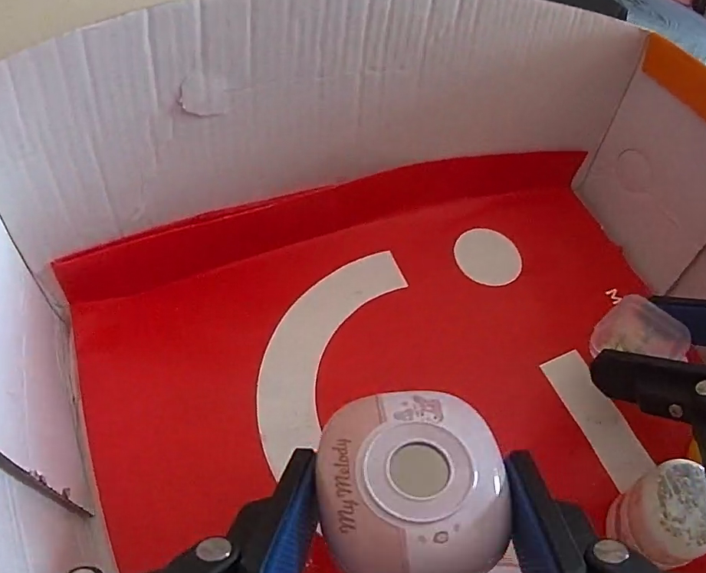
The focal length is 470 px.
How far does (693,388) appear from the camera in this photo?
10.4 centimetres

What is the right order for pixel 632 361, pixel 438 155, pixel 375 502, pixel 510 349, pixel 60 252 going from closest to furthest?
pixel 375 502 < pixel 632 361 < pixel 60 252 < pixel 510 349 < pixel 438 155

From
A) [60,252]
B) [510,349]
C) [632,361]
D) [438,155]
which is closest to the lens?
[632,361]

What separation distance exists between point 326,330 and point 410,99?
9.4 centimetres

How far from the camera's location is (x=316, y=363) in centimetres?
16.5

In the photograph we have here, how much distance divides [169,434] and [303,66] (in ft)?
0.424

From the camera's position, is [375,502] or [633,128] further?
[633,128]

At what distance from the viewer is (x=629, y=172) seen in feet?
0.679

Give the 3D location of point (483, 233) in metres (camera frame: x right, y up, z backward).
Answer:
(0.060, 0.025, -0.212)

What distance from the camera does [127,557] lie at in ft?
0.380

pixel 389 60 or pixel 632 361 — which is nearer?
pixel 632 361

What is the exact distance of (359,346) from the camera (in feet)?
0.562

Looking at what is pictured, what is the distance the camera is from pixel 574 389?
0.166 metres

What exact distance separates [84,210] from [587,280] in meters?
0.213

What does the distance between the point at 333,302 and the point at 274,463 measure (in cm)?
6.7

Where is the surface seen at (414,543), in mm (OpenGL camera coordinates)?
(11, -51, -83)

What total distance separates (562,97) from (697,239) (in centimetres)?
9.2

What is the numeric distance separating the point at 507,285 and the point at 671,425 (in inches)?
3.70

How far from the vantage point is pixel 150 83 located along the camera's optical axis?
0.126 m

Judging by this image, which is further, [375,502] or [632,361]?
[632,361]

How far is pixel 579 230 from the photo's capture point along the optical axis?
0.728 feet

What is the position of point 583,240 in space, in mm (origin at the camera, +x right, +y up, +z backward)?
(116, 26, -218)

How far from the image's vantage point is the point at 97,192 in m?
0.142
